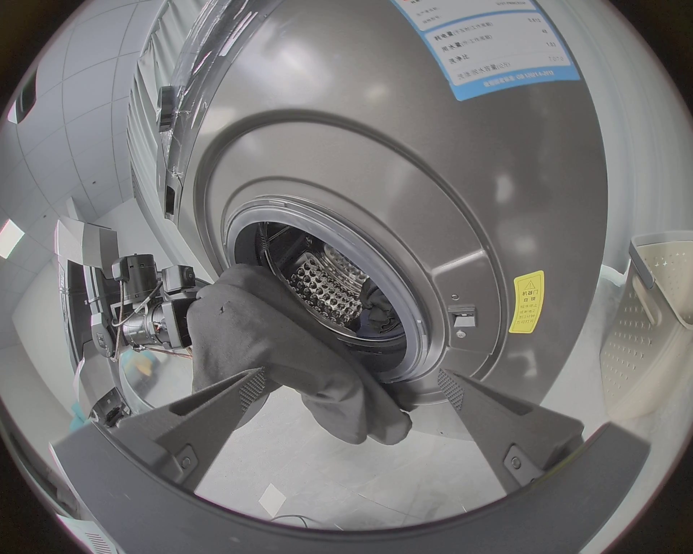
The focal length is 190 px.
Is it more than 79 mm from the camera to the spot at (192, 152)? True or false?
true
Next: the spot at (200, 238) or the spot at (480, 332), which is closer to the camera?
The spot at (480, 332), it seems.
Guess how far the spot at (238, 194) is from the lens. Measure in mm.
About 176 mm.
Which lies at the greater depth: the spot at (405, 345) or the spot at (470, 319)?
The spot at (405, 345) is further away.
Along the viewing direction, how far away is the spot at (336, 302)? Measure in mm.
The spot at (336, 302) sits about 527 mm away.
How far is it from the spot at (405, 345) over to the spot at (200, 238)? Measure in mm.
They're about 412 mm apart.
